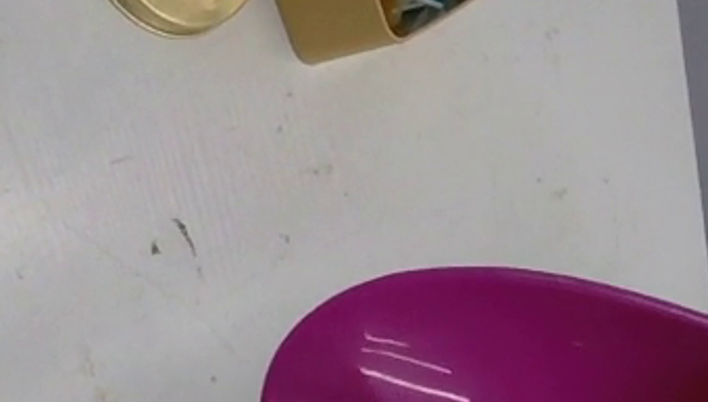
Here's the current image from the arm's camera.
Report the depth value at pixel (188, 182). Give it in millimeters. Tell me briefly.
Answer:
Pixel (188, 182) appears at a camera distance of 357 millimetres.
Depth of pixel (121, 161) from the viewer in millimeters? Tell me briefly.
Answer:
From where the picture was taken, pixel (121, 161) is about 334 millimetres away.
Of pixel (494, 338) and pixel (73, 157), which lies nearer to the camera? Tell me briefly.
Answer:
Between pixel (494, 338) and pixel (73, 157), the lens is nearest to pixel (494, 338).
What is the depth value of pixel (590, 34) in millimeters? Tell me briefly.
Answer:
The depth of pixel (590, 34) is 613 millimetres.
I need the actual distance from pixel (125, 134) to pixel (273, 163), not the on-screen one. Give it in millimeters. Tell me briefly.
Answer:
The distance separating pixel (125, 134) and pixel (273, 163) is roughly 77 millimetres.
